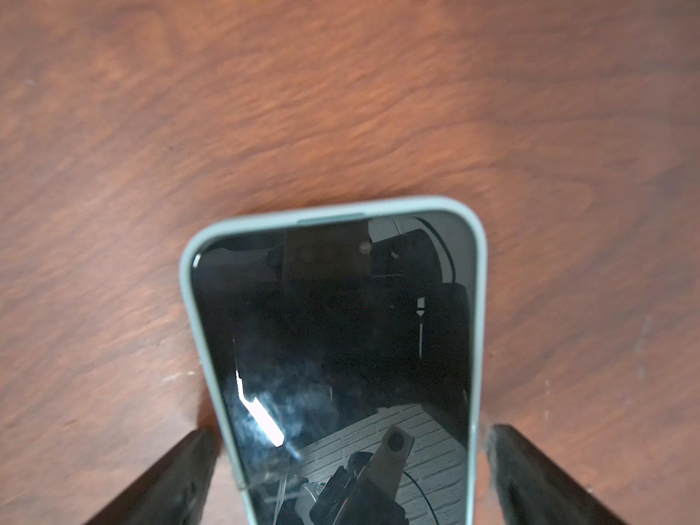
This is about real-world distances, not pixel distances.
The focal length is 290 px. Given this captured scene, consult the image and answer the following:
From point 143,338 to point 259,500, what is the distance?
59 mm

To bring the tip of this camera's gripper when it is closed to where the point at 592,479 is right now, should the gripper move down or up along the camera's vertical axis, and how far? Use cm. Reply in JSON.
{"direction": "down", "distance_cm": 3.0}

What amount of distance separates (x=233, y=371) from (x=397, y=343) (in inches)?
1.80

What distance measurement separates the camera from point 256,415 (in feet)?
0.275

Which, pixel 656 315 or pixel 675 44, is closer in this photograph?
pixel 675 44

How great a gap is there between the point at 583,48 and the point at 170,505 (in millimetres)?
144

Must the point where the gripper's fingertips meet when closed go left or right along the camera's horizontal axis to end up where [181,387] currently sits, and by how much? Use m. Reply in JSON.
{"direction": "left", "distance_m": 0.053}

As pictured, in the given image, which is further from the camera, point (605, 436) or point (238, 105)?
point (605, 436)

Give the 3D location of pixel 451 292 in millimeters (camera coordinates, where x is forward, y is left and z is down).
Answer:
(81, -28, 8)

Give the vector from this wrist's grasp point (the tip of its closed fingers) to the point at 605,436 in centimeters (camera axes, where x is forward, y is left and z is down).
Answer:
(1.6, -9.7, 1.0)

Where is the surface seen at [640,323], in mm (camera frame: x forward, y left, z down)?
(97, -98, 19)

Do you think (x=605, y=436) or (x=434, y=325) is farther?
(x=605, y=436)

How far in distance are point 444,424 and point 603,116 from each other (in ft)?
0.304

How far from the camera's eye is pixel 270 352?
80 mm

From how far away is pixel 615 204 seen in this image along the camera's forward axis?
85mm

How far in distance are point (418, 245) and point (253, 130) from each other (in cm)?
4.9

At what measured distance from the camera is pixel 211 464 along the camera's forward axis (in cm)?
8.8

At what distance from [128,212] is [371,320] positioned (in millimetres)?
68

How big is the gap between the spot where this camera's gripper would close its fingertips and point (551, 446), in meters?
0.077

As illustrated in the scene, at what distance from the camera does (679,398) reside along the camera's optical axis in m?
0.107

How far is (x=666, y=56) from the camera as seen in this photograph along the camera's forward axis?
76 millimetres

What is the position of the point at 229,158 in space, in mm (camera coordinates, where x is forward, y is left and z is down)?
(74, 30, -24)

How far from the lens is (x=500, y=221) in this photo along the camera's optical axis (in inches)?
3.30

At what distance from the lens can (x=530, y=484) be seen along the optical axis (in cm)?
7.2

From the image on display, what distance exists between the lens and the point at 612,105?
0.078 meters
